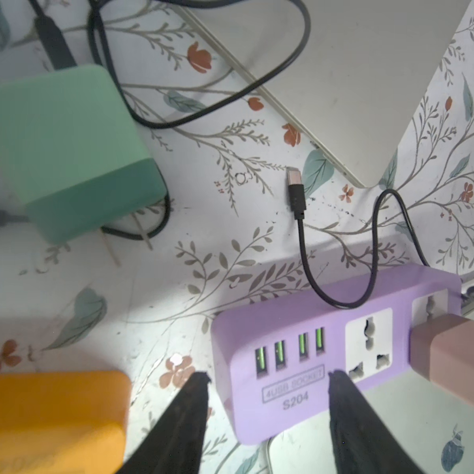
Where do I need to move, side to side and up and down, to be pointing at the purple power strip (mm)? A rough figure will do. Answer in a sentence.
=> The lateral and vertical move bringing the gripper in line with the purple power strip is 2 mm left and 24 mm down.
